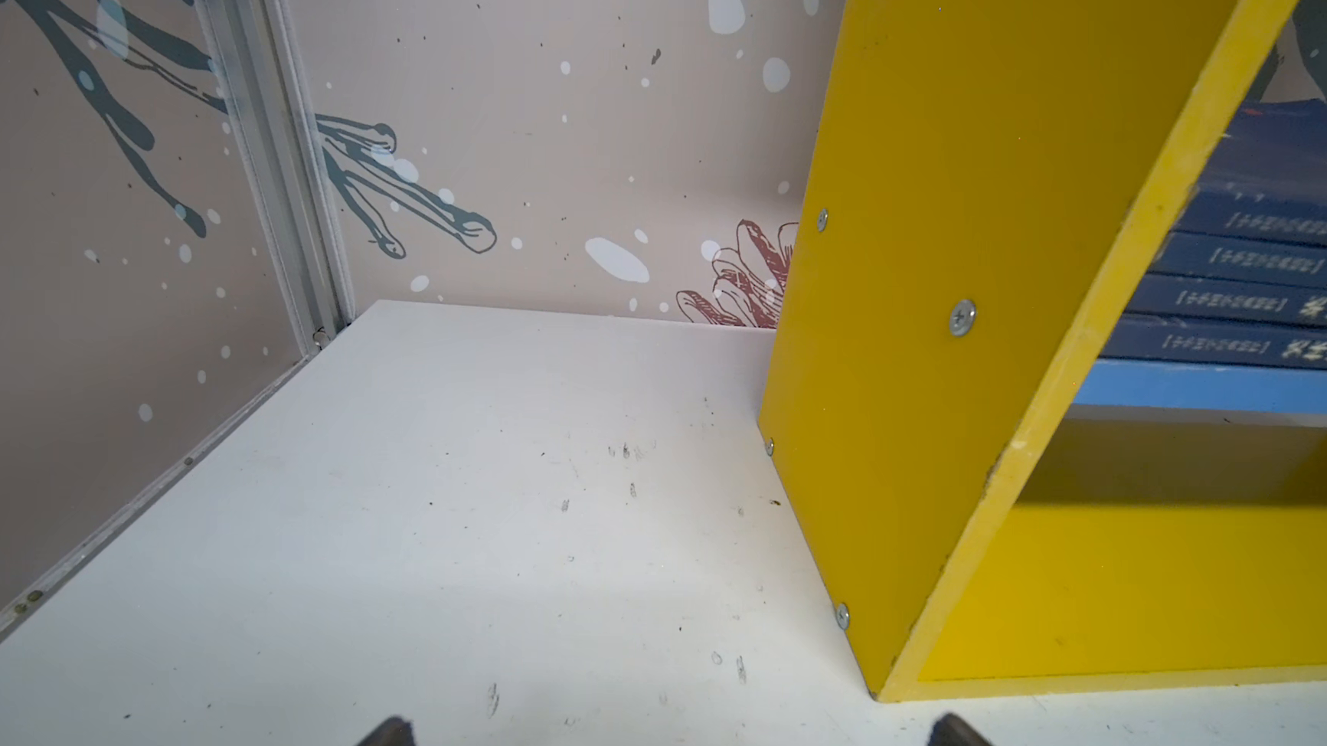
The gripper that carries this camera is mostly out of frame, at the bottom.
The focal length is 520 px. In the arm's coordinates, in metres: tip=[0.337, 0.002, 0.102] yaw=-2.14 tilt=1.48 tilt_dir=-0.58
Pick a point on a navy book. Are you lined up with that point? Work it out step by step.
Navy book: at (1148, 335)
Spot straight below the gripper: below the picture
Gap right in the picture ~ 0.118 m
Gap up in the picture ~ 0.068 m
Picture right, in the arm's axes = (cos(yaw), sin(yaw)) = (cos(-2.14), sin(-2.14)) = (-0.539, -0.842)
Picture up, in the arm's axes = (-sin(yaw), cos(yaw)) = (0.842, -0.539)
Move = gap right * picture right + gap up * picture up = 0.118 * (-0.539, -0.842) + 0.068 * (0.842, -0.539) = (-0.006, -0.136) m
Goal = tip + move = (0.337, 0.002) + (-0.006, -0.136) = (0.331, -0.134) m
Distance to move = sqrt((-0.006)**2 + (-0.136)**2) = 0.136 m
Lined up (within 0.02 m)? 0.136 >= 0.02, so no
